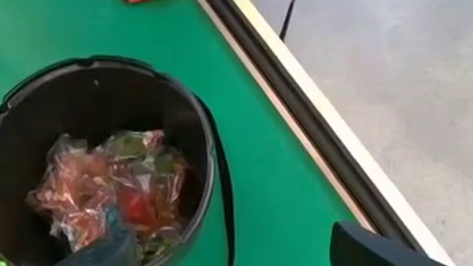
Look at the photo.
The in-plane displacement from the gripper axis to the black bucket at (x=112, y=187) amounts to 8.6cm left and 9.1cm down.
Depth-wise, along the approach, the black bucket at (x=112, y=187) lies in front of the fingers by 24.8cm.
